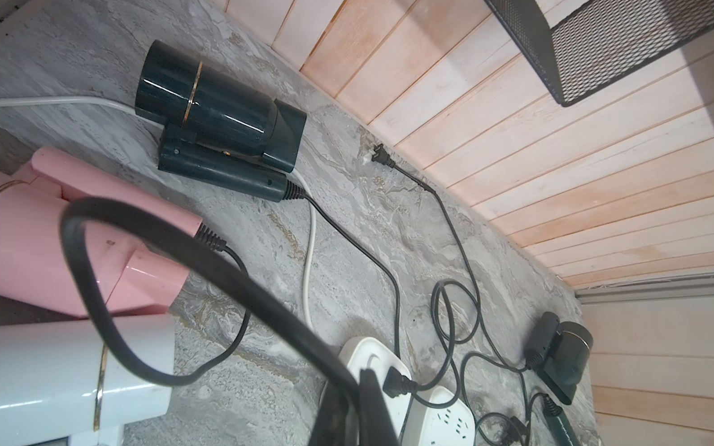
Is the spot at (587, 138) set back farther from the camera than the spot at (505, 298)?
No.
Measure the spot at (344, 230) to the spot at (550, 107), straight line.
About 335 millimetres.
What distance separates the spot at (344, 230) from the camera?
About 400 millimetres.
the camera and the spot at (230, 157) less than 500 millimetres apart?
Yes.
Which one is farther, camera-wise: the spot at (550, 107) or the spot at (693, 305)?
The spot at (693, 305).
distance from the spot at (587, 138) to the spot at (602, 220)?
About 222 millimetres.
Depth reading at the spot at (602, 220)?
About 594 millimetres.
